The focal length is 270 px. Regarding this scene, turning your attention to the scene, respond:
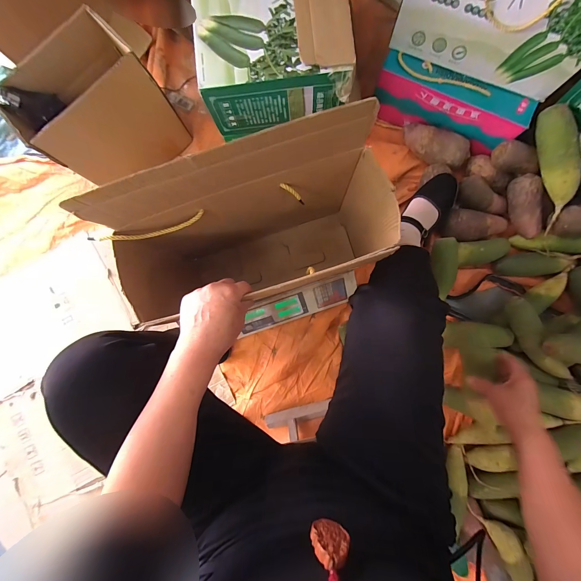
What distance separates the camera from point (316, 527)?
0.832 feet

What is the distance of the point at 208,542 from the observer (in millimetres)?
277

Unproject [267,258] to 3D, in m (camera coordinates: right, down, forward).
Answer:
(-0.053, -0.074, 0.618)

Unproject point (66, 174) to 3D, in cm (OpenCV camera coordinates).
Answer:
(-65.8, -34.0, 79.9)

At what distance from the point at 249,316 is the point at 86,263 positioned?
0.524 meters

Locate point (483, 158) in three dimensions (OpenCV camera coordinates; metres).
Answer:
(0.470, -0.324, 0.665)

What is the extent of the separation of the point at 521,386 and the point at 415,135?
0.586 metres

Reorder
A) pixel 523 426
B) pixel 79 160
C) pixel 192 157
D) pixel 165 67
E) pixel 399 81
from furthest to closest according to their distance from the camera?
pixel 165 67 > pixel 399 81 > pixel 79 160 > pixel 523 426 > pixel 192 157

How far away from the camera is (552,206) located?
23.88 inches

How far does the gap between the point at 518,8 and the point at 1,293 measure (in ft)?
4.476

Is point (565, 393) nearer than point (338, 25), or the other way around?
point (338, 25)

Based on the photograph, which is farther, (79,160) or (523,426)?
(79,160)

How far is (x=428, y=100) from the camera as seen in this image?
24.30 inches

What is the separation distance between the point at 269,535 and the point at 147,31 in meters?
1.133

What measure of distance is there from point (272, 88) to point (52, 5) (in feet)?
2.651

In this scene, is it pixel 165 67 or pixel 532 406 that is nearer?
pixel 532 406

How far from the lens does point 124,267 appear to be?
37.4 cm

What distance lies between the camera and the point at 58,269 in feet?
2.536

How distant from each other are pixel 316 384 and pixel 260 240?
0.390 m

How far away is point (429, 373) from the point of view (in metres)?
0.326

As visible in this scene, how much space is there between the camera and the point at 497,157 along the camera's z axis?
61.9 centimetres

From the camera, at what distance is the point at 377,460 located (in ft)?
1.083

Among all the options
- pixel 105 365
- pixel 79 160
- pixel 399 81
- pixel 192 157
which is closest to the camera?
pixel 192 157
